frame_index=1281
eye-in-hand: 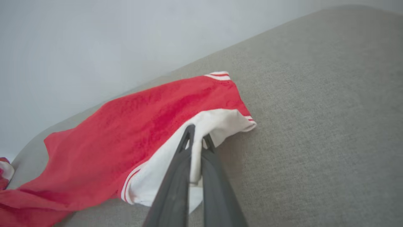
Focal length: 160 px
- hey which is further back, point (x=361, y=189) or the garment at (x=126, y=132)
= garment at (x=126, y=132)
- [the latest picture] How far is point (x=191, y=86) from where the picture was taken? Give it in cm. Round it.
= 20
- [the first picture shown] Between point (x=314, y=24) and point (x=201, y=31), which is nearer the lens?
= point (x=314, y=24)
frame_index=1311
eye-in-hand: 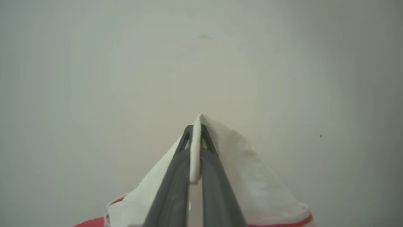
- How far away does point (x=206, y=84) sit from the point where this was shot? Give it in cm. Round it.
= 35
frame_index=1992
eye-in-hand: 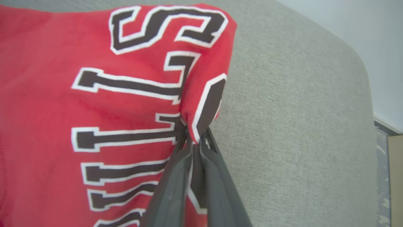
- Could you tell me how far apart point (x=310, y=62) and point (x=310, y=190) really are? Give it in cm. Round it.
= 18
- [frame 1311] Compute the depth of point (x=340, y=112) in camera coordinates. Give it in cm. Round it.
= 32
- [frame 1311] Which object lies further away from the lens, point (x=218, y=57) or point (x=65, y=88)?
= point (x=65, y=88)
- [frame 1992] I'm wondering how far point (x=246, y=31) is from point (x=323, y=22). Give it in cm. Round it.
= 36
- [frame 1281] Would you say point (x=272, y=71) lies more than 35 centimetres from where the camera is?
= no
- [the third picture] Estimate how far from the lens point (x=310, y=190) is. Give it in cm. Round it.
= 17
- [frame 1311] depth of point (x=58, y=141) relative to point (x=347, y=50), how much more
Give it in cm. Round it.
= 9
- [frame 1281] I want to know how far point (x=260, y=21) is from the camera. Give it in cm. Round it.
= 46
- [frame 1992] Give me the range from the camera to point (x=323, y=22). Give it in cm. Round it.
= 39
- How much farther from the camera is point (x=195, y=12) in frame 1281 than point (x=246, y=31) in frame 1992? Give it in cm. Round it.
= 24
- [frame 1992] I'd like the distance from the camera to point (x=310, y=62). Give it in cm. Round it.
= 22
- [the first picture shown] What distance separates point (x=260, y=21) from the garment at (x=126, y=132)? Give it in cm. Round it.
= 50
